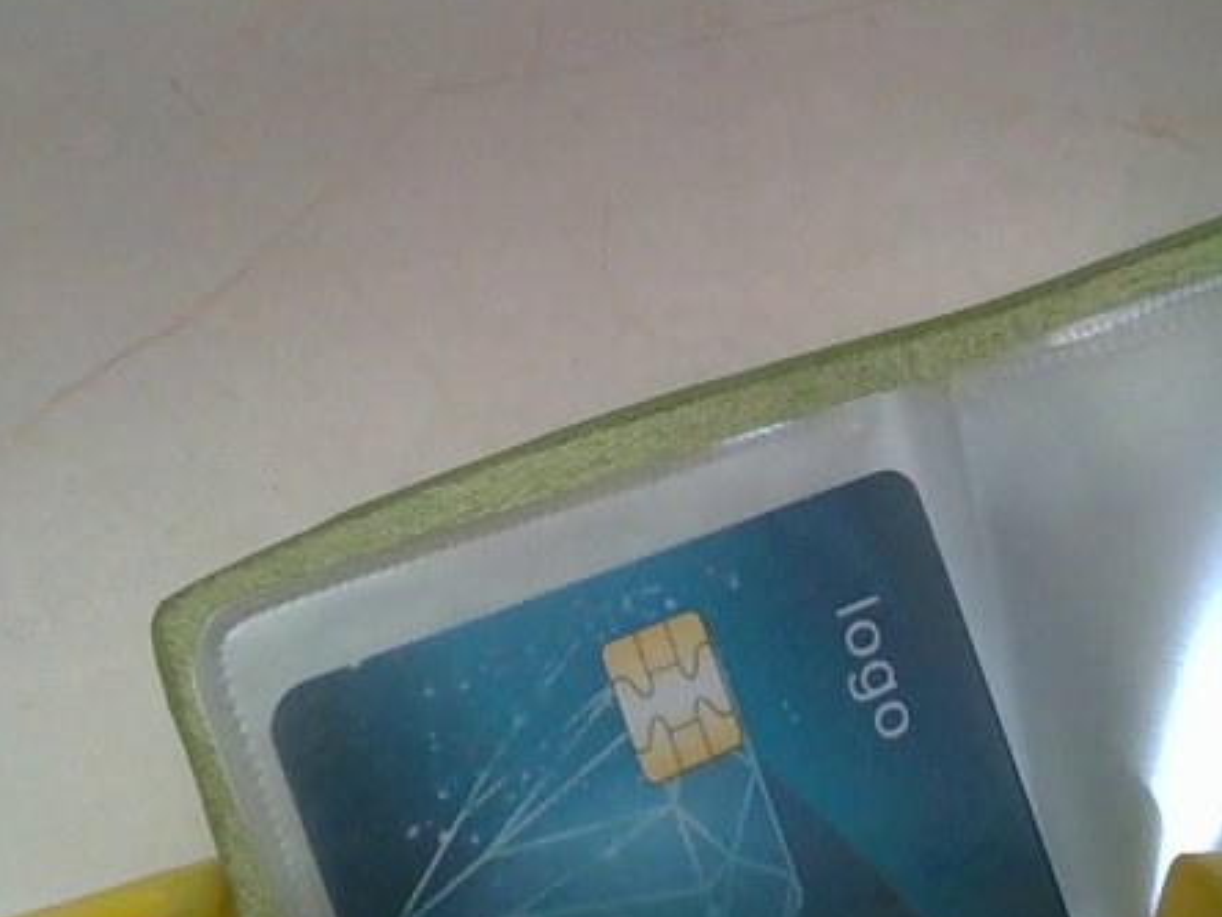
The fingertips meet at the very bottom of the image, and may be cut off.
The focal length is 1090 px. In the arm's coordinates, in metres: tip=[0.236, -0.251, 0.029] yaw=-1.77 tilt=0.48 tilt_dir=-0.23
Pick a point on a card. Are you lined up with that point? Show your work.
Card: pixel (645, 871)
Going straight down, the gripper lands at: (718, 913)
Offset right in the picture ≈ -0.006 m
Offset up in the picture ≈ 0.007 m
Picture right, in the arm's axes = (cos(yaw), sin(yaw)) = (cos(-1.77), sin(-1.77)) = (-0.198, -0.980)
Picture up, in the arm's axes = (-sin(yaw), cos(yaw)) = (0.980, -0.198)
Move = offset right × picture right + offset up × picture up = -0.006 × (-0.198, -0.980) + 0.007 × (0.980, -0.198) = (0.008, 0.004) m
New position = tip + move = (0.236, -0.251) + (0.008, 0.004) = (0.244, -0.247) m
Length of the move = √(0.008² + 0.004²) = 0.009 m
Lined up (within 0.02 m)? 0.009 < 0.02, so yes
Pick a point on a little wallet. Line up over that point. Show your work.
Little wallet: pixel (645, 417)
Going straight down, the gripper lands at: (718, 913)
Offset right in the picture ≈ -0.007 m
Offset up in the picture ≈ 0.045 m
Picture right, in the arm's axes = (cos(yaw), sin(yaw)) = (cos(-1.77), sin(-1.77)) = (-0.198, -0.980)
Picture up, in the arm's axes = (-sin(yaw), cos(yaw)) = (0.980, -0.198)
Move = offset right × picture right + offset up × picture up = -0.007 × (-0.198, -0.980) + 0.045 × (0.980, -0.198) = (0.045, -0.002) m
New position = tip + move = (0.236, -0.251) + (0.045, -0.002) = (0.281, -0.253) m
Length of the move = √(0.045² + (-0.002)²) = 0.045 m
Already lined up (within 0.02 m)? 0.045 ≥ 0.02, so no
